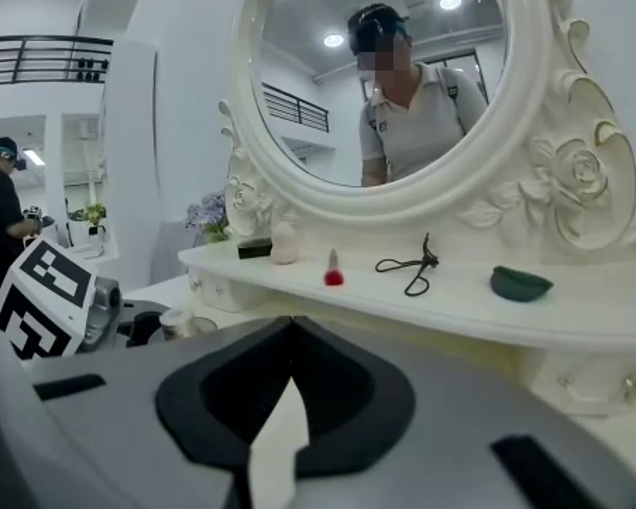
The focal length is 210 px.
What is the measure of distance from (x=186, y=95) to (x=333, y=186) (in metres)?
0.692

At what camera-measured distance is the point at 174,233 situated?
0.738 m

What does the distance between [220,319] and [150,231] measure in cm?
86.9

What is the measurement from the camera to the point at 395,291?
203mm

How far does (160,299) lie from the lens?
0.399m

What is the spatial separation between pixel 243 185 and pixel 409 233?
31.8 centimetres

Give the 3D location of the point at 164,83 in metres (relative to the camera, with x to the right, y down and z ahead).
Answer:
(-0.704, -0.772, 0.632)

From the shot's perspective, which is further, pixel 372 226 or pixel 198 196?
pixel 198 196

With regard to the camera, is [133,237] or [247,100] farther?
[133,237]

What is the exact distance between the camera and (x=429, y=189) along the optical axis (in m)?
0.223

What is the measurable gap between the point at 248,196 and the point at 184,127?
50.9 cm

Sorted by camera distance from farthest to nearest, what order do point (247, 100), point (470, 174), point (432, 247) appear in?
point (247, 100), point (432, 247), point (470, 174)

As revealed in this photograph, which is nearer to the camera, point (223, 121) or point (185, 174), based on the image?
point (223, 121)

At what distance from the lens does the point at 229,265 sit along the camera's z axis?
315 millimetres

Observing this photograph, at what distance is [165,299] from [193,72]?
2.358 feet

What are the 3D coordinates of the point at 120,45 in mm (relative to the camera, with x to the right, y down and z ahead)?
(-987, -1022, 474)

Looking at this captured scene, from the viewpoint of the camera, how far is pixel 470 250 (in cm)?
22.6

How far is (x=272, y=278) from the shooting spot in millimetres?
258

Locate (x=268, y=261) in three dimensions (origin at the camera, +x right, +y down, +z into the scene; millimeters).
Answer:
(-75, 12, 322)

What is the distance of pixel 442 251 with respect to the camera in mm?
243

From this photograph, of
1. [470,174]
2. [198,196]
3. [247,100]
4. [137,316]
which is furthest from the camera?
[198,196]

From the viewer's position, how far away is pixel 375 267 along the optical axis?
0.250 metres

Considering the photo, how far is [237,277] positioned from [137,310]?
132 mm
